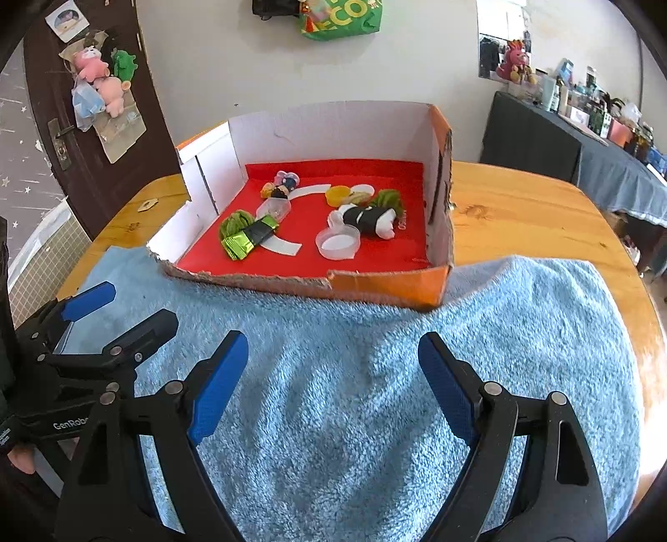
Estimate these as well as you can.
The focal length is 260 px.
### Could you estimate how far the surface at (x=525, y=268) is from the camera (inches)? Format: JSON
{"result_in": 7.1}

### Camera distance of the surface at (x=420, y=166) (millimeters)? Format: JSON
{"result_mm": 290}

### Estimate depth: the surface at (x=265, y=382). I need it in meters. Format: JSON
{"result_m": 0.160}

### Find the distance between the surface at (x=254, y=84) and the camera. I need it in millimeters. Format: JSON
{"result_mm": 1009}

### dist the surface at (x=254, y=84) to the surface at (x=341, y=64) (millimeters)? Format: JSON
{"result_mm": 444}

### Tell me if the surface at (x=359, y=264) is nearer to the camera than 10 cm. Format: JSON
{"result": false}

